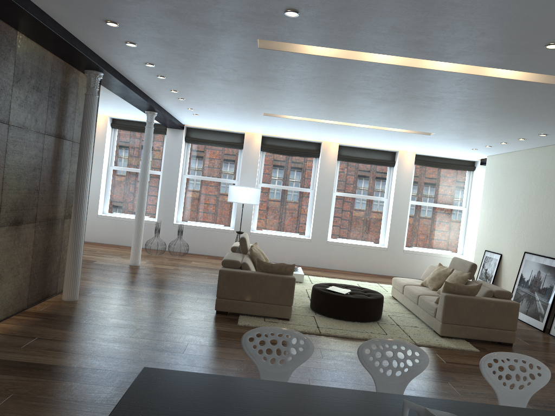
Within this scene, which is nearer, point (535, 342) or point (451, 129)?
point (535, 342)

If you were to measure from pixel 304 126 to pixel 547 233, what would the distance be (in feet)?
15.1

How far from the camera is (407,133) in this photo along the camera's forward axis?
8.65 meters

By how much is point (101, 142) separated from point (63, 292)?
19.7 ft

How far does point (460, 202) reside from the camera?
11867mm

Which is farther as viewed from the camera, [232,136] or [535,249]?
[232,136]

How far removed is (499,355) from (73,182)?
215 inches

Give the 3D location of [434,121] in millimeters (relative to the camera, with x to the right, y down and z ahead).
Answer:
(2346, -1301, 7188)

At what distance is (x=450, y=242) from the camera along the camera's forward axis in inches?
467

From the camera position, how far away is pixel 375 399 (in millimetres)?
2248

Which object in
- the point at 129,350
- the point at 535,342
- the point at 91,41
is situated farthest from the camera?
the point at 535,342

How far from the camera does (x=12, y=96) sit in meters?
4.67

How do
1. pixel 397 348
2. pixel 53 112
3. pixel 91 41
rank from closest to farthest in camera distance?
1. pixel 397 348
2. pixel 91 41
3. pixel 53 112

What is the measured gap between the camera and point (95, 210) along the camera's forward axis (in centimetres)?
1134

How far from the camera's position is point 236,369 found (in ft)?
14.4

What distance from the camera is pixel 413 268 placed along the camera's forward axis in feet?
37.8

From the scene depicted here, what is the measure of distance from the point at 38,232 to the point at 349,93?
4.07m

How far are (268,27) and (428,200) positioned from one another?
884cm

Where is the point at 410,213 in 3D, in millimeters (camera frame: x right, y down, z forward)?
(3258, 140, 11816)

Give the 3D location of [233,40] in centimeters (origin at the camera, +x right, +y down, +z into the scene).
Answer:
(-41, -155, 444)

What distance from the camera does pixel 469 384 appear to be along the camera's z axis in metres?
4.70

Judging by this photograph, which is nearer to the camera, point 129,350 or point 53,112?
point 129,350

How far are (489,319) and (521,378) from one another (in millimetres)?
3694
